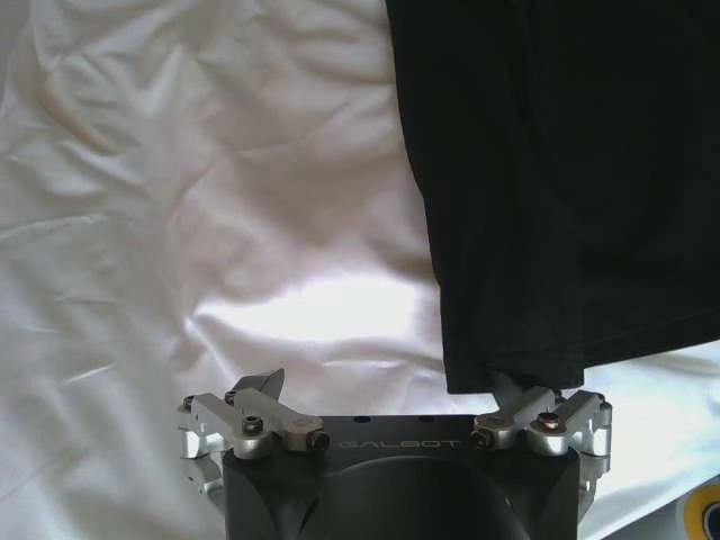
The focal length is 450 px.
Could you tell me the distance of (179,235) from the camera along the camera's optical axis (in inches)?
12.14

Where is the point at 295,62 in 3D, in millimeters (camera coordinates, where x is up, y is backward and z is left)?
(160, -328, 50)

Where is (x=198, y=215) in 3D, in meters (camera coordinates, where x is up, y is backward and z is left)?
(0.042, -0.302, 0.112)

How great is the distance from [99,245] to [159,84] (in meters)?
0.158

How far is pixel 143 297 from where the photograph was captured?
0.284m

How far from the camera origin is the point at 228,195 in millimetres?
294

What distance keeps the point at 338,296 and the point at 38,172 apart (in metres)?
0.256

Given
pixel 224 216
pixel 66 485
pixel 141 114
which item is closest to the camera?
pixel 66 485

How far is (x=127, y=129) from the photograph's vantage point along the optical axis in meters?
0.365

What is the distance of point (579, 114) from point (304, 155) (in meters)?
0.172

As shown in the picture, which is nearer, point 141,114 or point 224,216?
point 224,216

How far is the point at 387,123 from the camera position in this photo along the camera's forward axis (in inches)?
11.41

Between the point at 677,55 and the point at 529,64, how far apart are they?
8.4 cm

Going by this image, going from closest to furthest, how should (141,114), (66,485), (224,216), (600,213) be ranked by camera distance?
(66,485) < (600,213) < (224,216) < (141,114)

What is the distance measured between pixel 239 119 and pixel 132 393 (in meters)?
0.195

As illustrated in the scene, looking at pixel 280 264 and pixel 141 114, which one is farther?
pixel 141 114

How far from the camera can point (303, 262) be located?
0.864 feet

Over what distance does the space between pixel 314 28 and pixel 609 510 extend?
40.0cm

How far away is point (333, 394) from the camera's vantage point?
24.4 cm

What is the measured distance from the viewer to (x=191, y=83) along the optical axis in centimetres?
34.3

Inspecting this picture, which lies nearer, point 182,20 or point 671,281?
point 671,281

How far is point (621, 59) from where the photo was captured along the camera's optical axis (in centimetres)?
26.8

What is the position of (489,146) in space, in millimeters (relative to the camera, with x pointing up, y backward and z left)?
(77, -263, -76)
